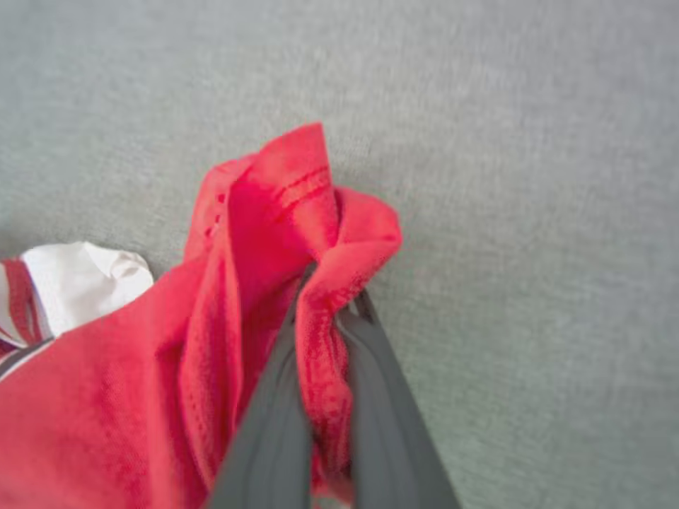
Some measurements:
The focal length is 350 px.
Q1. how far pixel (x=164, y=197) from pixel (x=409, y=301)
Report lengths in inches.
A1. 5.2 inches or so.

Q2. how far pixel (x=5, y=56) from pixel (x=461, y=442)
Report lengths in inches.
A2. 14.3 inches or so.

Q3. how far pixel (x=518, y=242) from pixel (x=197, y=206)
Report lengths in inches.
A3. 5.4 inches or so.

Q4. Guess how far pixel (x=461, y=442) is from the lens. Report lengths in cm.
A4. Maybe 13.3 centimetres.

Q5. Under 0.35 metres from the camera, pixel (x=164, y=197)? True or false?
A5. True.

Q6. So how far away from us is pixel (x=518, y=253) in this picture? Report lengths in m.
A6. Close to 0.143 metres.

